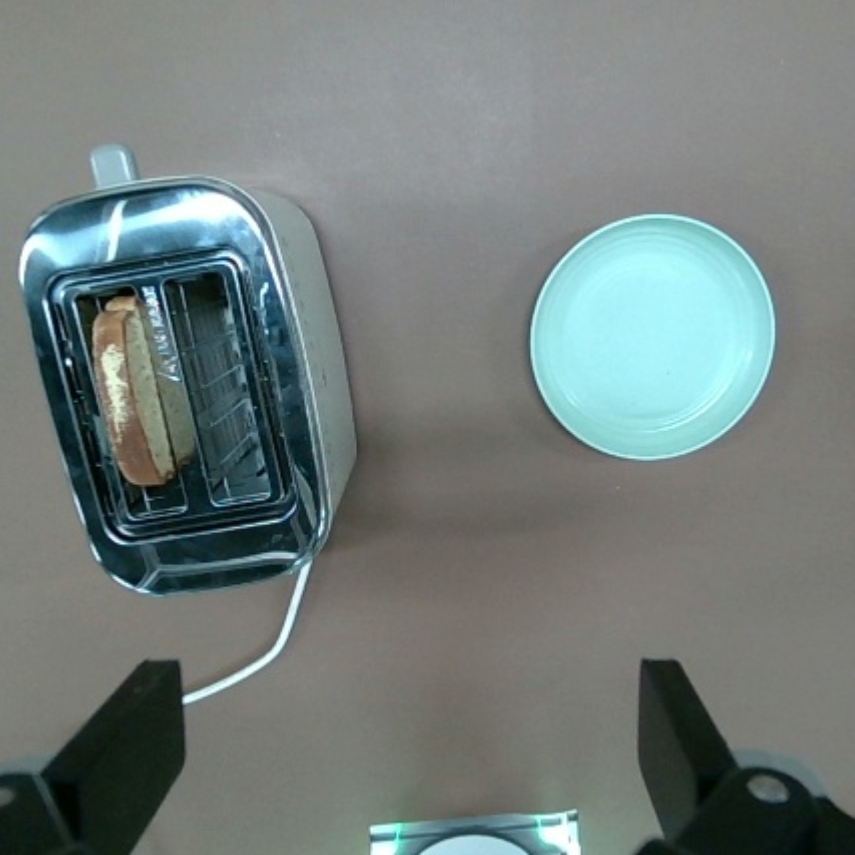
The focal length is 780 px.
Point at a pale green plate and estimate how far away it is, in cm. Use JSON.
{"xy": [653, 325], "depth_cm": 63.5}
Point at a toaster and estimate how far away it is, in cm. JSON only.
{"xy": [219, 263], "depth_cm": 44.2}
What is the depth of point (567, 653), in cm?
69.6
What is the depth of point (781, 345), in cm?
64.7
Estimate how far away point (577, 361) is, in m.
0.637
